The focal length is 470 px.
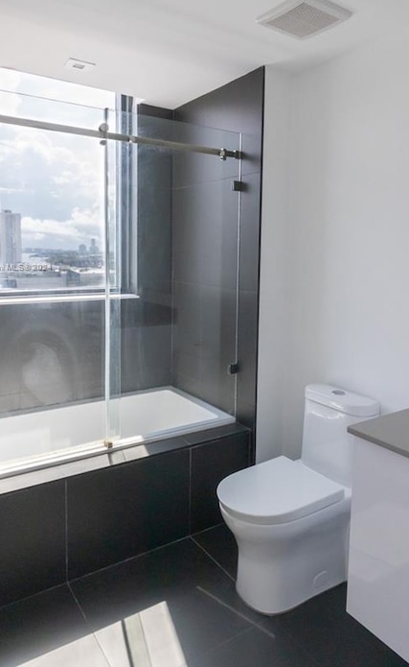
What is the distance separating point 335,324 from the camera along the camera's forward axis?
7.80ft

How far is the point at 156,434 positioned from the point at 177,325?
67cm

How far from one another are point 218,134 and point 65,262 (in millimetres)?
1116

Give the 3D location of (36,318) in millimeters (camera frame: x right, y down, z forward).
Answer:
(-833, -89, 2424)

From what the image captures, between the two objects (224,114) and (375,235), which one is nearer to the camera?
(375,235)

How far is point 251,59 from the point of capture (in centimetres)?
224

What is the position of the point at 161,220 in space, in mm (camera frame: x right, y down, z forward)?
(-249, -662, 2701)

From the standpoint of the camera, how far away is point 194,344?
296 cm

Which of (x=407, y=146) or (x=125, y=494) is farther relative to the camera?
(x=125, y=494)

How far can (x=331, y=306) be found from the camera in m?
2.39

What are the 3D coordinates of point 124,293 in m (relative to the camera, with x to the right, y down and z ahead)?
(-0.43, -0.23, 2.61)

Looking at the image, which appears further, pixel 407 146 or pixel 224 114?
pixel 224 114

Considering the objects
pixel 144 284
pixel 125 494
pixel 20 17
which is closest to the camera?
pixel 20 17

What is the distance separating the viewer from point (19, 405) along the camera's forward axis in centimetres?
254

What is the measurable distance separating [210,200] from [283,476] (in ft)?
5.06

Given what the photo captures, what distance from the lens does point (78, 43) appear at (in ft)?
6.83

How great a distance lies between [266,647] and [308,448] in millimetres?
783

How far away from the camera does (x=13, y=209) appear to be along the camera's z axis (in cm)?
221

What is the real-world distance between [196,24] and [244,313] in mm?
1461

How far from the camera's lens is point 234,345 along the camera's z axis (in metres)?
2.76

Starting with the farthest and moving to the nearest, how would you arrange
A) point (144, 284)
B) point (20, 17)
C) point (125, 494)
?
1. point (144, 284)
2. point (125, 494)
3. point (20, 17)

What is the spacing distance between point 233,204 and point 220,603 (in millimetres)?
1898

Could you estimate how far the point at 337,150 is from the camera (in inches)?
87.6
